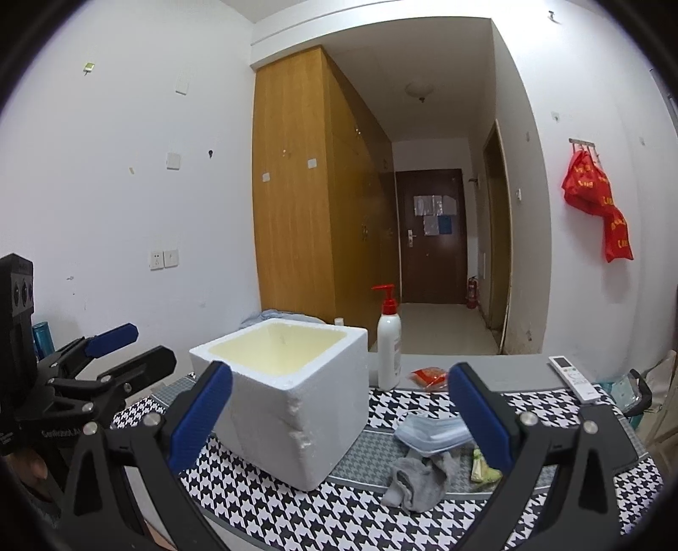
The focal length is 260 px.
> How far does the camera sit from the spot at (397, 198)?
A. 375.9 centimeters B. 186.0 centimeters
A
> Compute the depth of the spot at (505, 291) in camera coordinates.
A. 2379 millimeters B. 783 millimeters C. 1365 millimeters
A
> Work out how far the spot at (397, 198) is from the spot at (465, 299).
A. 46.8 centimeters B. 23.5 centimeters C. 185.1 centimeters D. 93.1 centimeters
C
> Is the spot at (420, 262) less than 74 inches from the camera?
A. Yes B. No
B
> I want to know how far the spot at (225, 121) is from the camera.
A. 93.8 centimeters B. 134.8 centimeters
B
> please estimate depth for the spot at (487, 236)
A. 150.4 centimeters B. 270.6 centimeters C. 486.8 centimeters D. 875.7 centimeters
B
